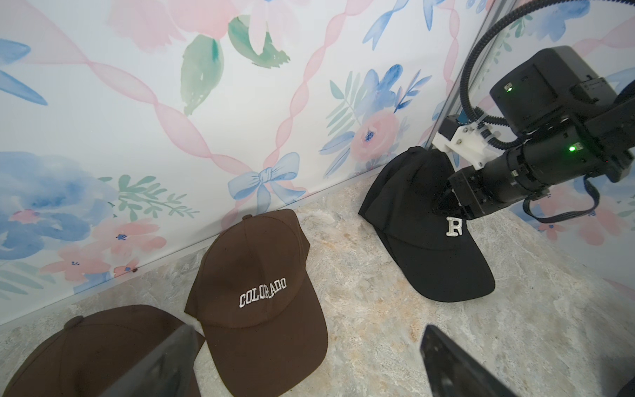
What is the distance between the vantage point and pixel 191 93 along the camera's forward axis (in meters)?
0.290

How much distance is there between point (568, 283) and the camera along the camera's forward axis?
1.437 ft

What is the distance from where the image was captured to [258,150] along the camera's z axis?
396 mm

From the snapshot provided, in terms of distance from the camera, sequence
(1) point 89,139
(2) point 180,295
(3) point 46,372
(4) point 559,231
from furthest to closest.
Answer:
1. (4) point 559,231
2. (2) point 180,295
3. (1) point 89,139
4. (3) point 46,372

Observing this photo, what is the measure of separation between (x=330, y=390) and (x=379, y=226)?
256 mm

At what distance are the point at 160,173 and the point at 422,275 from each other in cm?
42.7

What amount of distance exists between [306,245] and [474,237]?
1.121 feet

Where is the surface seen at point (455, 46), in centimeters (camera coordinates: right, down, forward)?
(28.8, -29.6, 50.3)

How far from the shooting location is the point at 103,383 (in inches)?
8.55

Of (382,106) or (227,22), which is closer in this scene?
(227,22)

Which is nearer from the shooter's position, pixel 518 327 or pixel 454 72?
pixel 518 327

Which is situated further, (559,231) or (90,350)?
(559,231)

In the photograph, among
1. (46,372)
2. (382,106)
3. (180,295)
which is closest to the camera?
(46,372)

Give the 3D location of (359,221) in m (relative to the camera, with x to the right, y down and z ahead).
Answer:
(0.084, 0.045, 0.483)

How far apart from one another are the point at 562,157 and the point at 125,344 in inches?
19.22

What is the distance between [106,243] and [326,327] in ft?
1.140

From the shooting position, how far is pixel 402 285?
0.405 meters

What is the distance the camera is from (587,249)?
509 millimetres

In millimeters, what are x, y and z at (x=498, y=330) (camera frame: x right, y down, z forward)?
(280, 191, 373)

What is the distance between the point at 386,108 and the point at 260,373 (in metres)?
0.492

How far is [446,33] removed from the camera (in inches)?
18.30

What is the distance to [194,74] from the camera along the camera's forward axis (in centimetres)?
27.9

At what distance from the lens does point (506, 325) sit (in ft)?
1.241
